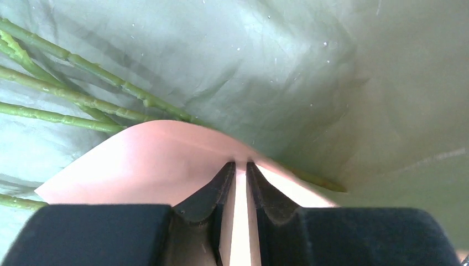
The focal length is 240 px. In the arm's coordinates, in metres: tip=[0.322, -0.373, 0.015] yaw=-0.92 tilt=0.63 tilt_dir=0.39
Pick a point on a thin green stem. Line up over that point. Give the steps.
Thin green stem: pixel (28, 206)
Going straight down, the gripper lands at: (237, 165)
Gap right in the picture ≈ -0.118 m
Gap up in the picture ≈ -0.018 m
Picture right, in the arm's axes = (cos(yaw), sin(yaw)) = (cos(-0.92), sin(-0.92)) = (0.606, -0.796)
Picture up, in the arm's axes = (-sin(yaw), cos(yaw)) = (0.796, 0.606)
Move = gap right * picture right + gap up * picture up = -0.118 * (0.606, -0.796) + (-0.018) * (0.796, 0.606) = (-0.086, 0.083) m
New position = tip + move = (0.322, -0.373) + (-0.086, 0.083) = (0.236, -0.290) m
Length of the move = sqrt((-0.086)^2 + 0.083^2) = 0.120 m
Lined up already (within 0.02 m)? 0.120 >= 0.02, so no
